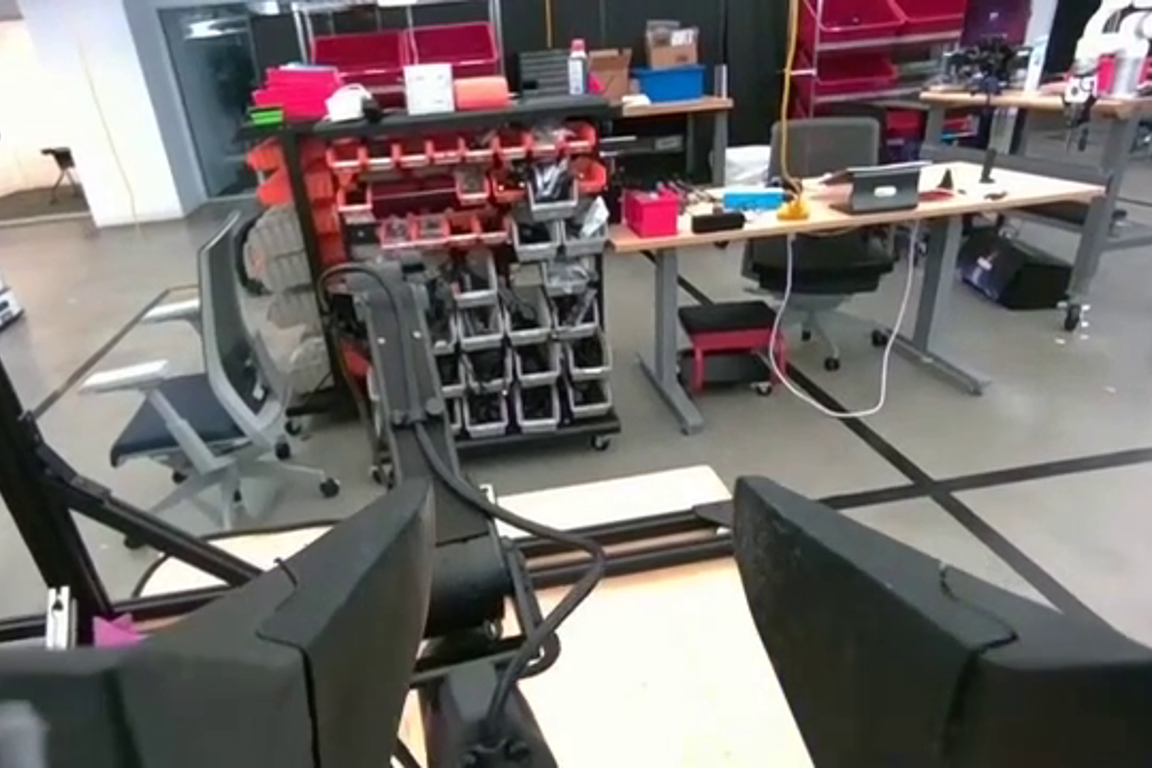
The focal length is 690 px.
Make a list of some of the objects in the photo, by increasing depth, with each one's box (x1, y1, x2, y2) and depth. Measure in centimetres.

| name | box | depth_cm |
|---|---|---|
| wooden desk | [141, 467, 811, 768] | 67.2 |
| gray office chair | [81, 213, 339, 529] | 215.9 |
| white box | [403, 64, 454, 115] | 216.3 |
| black storage bin rack | [243, 96, 621, 454] | 230.9 |
| red storage bin | [623, 190, 681, 237] | 241.8 |
| wooden desk | [610, 162, 1105, 435] | 260.8 |
| red step stool | [678, 301, 787, 395] | 286.2 |
| gray office chair | [745, 117, 894, 371] | 299.5 |
| wooden desk | [621, 96, 734, 183] | 481.9 |
| blue plastic bin | [631, 66, 704, 102] | 491.2 |
| cardboard box | [589, 49, 631, 102] | 492.0 |
| red storage bin | [794, 53, 898, 111] | 504.7 |
| cardboard box | [646, 21, 698, 68] | 506.1 |

